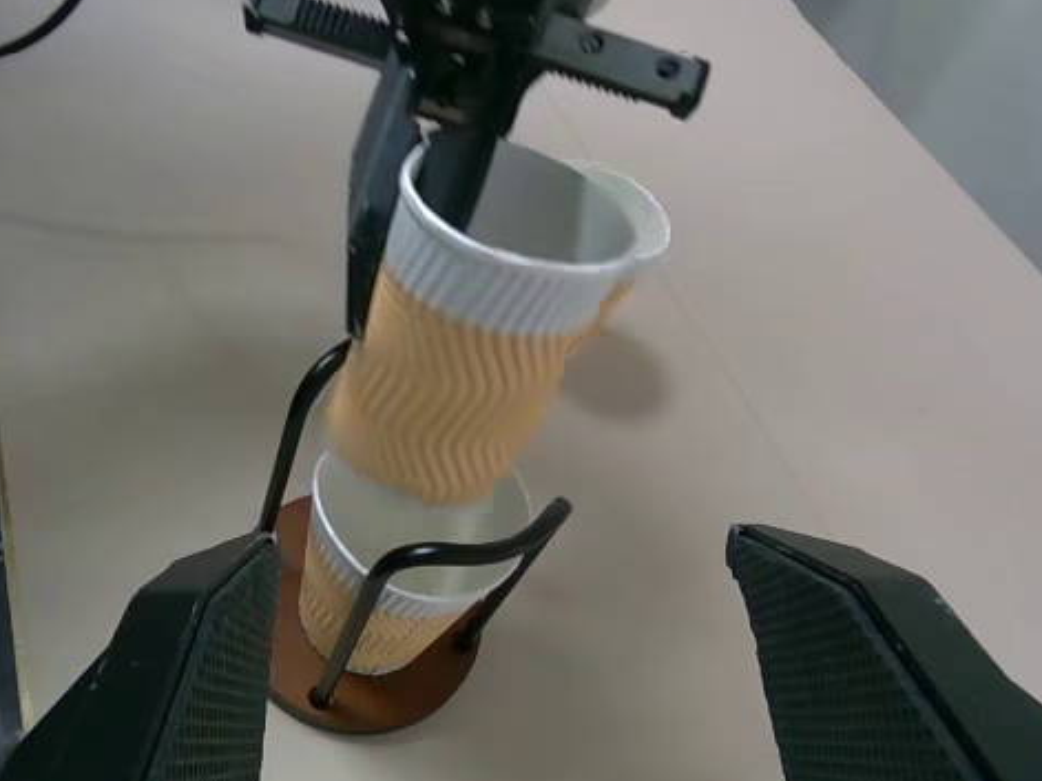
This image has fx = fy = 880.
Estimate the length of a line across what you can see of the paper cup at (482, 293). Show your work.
Physical size ≈ 9.6 cm
Edge pixels: (397, 487), (544, 157)
Size in pixels = √((544 − 397)² + (487 − 157)²) = 361 px
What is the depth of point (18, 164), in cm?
43.9
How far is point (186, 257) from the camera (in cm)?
43.8
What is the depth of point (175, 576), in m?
0.086
